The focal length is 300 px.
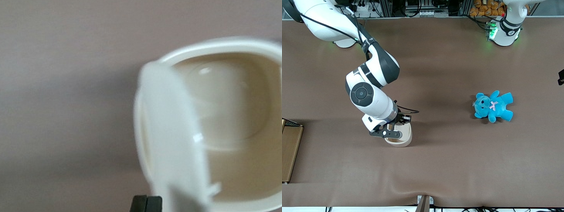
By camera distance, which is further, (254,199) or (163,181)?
(254,199)

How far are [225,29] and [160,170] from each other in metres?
0.196

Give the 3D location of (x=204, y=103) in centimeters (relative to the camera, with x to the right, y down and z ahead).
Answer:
(7.3, -0.2, 34.0)

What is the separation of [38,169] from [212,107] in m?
0.259

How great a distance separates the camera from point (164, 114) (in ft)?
0.606

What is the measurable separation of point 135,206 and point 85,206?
0.307m

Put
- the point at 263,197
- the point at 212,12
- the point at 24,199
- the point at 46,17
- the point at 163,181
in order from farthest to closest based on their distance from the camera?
the point at 24,199 → the point at 46,17 → the point at 212,12 → the point at 263,197 → the point at 163,181

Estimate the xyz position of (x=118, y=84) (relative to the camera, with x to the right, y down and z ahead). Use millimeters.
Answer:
(-27, -27, 373)

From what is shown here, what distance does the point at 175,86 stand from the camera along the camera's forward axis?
0.562 ft

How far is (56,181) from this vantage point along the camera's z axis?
42.9 cm

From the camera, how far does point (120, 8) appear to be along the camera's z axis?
0.354 m

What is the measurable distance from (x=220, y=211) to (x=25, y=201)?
329 millimetres

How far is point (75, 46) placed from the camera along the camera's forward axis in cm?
38.1

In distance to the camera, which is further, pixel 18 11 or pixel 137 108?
pixel 18 11

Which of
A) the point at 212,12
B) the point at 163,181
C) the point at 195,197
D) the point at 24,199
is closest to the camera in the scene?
the point at 195,197

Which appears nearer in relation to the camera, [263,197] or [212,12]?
[263,197]

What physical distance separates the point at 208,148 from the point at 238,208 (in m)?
0.135

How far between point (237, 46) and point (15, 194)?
396mm

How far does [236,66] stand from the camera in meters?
0.320

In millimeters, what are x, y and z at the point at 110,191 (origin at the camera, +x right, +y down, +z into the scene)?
(-41, 115, 406)

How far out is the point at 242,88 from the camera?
1.061 ft

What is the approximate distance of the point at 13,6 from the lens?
1.298 feet

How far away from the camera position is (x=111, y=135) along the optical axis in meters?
0.389
